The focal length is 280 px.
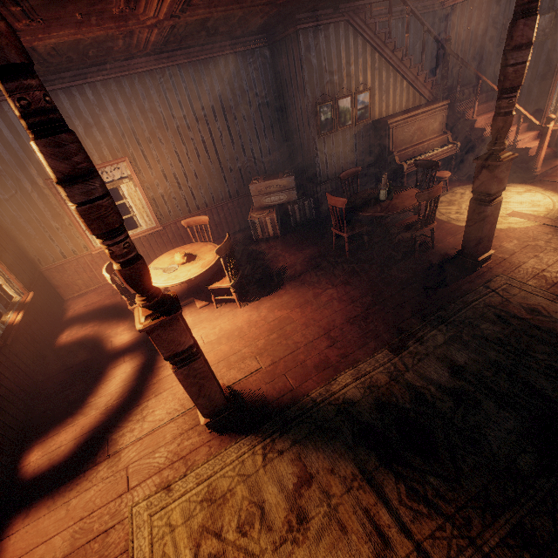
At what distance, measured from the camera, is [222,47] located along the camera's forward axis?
5809mm

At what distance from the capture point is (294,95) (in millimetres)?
6191

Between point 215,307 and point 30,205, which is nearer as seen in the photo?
point 215,307

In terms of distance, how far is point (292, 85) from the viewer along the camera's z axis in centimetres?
610

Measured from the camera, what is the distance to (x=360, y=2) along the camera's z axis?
5.23 metres

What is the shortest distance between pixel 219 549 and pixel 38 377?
157 inches

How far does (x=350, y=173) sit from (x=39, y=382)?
6.82 meters

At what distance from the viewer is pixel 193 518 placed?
2500 mm

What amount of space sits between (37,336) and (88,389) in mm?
1757

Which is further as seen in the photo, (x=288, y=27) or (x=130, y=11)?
(x=288, y=27)

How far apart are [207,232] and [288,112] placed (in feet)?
11.6

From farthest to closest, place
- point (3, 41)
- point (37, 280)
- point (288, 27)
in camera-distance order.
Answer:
point (37, 280) > point (288, 27) > point (3, 41)

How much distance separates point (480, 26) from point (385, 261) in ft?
23.5

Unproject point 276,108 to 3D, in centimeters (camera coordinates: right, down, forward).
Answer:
(-5, -420, 687)

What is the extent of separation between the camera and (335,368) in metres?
3.49

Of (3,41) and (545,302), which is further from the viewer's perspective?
(545,302)

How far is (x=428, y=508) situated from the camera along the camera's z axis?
7.26 ft

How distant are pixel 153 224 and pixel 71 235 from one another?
166 centimetres

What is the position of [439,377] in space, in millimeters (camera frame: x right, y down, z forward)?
(1772, 1081, 3074)

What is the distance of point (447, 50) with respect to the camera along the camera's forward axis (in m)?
6.78

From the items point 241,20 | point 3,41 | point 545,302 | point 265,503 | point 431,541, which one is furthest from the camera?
point 241,20

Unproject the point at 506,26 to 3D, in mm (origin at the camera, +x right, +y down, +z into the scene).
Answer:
(5415, -6018, 6652)

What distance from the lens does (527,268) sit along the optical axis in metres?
4.19
